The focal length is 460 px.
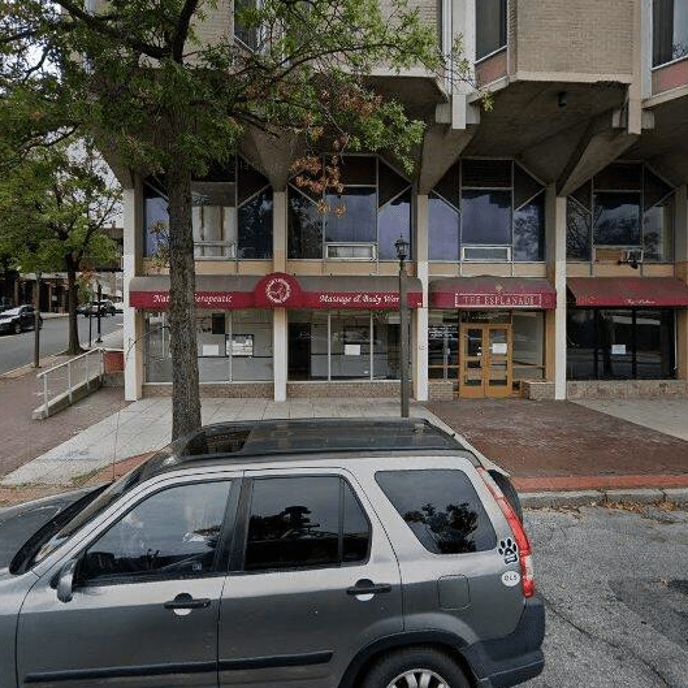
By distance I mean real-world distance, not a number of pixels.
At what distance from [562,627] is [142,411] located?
10013 mm

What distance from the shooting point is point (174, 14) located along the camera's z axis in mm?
6164

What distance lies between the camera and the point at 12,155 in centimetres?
724

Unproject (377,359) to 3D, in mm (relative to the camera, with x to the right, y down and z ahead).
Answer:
(979, 429, 13547)

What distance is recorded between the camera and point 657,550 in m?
5.20

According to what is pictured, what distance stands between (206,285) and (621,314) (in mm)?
12232

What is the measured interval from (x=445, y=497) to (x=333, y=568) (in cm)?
76

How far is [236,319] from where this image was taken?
1303cm

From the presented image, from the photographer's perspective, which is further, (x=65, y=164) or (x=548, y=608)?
(x=65, y=164)

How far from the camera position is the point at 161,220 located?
41.8 ft

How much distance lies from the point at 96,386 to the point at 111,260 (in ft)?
28.0

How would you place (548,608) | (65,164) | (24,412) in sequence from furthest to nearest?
(24,412), (65,164), (548,608)

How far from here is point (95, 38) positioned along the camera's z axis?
5825mm

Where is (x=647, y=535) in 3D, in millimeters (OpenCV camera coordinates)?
(3532, 2217, 5589)

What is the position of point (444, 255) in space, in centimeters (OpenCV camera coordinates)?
(293, -263, 1341)

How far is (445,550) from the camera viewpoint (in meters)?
2.71

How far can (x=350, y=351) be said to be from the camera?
44.1 feet

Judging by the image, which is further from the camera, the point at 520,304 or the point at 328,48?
the point at 520,304

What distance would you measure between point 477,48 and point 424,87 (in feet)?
8.33

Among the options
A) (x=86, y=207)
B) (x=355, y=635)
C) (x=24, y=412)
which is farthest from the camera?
(x=86, y=207)

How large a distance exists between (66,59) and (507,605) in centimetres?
822

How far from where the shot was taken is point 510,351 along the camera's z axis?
13704 mm

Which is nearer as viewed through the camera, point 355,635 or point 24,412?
point 355,635
